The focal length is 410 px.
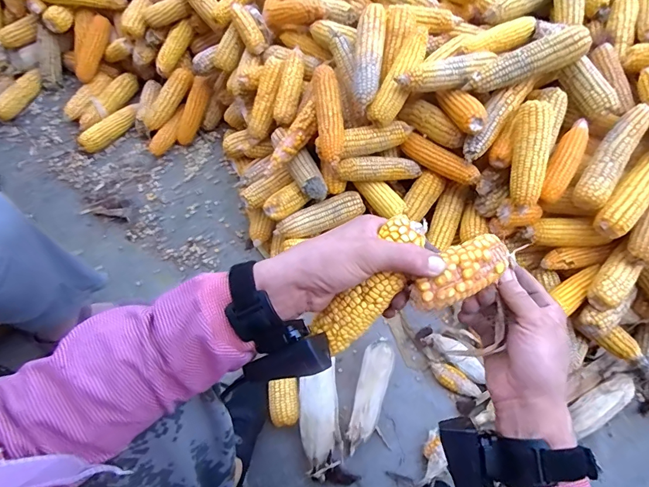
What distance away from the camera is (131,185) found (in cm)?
101.4

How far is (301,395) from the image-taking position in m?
0.76

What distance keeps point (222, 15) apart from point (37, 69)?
606mm

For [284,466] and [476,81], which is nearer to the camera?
[476,81]

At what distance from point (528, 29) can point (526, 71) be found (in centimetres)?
12.9

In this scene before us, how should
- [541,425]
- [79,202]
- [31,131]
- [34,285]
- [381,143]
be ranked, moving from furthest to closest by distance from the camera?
1. [31,131]
2. [79,202]
3. [381,143]
4. [34,285]
5. [541,425]

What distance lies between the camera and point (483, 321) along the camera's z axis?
35.2cm

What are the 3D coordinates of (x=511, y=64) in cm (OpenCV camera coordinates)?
(30.4, -29.2, 65.3)

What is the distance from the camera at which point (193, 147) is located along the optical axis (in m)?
1.05

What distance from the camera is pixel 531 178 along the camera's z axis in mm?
640

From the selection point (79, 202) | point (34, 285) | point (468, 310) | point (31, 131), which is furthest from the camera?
point (31, 131)

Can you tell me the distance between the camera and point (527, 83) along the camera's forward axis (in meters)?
0.69

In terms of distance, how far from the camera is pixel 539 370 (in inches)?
11.92

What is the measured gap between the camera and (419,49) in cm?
69.3

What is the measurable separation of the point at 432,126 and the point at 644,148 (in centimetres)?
37.0

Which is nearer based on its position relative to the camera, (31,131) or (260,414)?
(260,414)

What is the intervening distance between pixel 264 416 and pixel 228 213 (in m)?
0.46

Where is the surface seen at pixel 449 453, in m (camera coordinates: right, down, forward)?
(0.103, 0.173, 0.332)

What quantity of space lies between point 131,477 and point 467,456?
298 millimetres

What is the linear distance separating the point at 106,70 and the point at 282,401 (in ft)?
3.22

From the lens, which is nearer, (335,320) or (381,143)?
(335,320)

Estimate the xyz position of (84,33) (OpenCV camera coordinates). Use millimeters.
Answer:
(-643, -566, 1136)

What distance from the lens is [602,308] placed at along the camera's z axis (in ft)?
2.14
